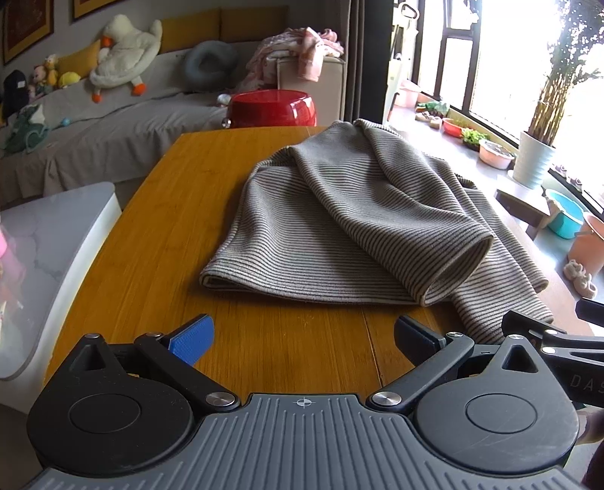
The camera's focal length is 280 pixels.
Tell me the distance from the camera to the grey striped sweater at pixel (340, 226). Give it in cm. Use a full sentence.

The grey striped sweater at pixel (340, 226) is at a depth of 28.3 cm.

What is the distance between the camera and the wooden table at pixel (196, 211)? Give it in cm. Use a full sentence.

From the lens, the wooden table at pixel (196, 211) is about 31.6 cm away.

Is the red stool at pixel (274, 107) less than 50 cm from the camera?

No

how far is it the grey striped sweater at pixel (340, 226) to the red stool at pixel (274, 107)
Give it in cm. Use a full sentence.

The 3D distance between the grey striped sweater at pixel (340, 226) and the red stool at pixel (274, 107) comes to 50.2 cm.

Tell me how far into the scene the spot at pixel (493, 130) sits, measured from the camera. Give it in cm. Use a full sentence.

Looking through the camera, the spot at pixel (493, 130) is about 205.4 cm away.

